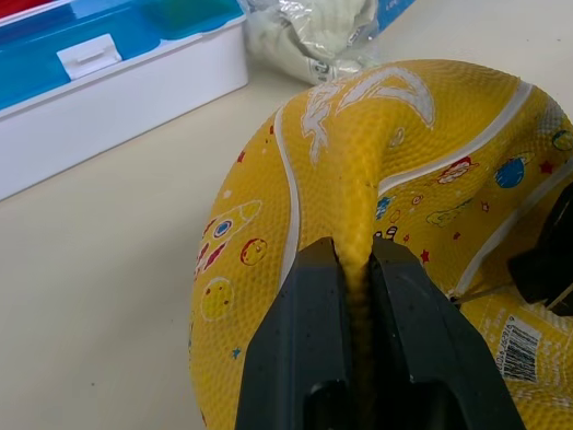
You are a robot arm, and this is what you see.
Operator: Compare the depth of pixel (49, 164) and pixel (410, 318); which is closer to the camera?
Robot: Going with pixel (410, 318).
Operator: What's the depth to pixel (246, 272)? (Unit: centimeters)
Robot: Close to 12.0 centimeters.
Operator: How far back from pixel (11, 111) is pixel (158, 27) along the optical axis? (Unit: centimeters)
Robot: Just about 4.3 centimeters.
Operator: Does pixel (297, 58) fall at a range of less than 50 centimeters from the camera?
Robot: yes
Operator: Camera-to-pixel (313, 161) range? (Unit: centimeters)
Robot: Looks like 11.0 centimeters.
Operator: Straight-line distance, pixel (297, 58) to pixel (313, 161)? (Unit: centimeters)
Robot: ~27.7 centimeters
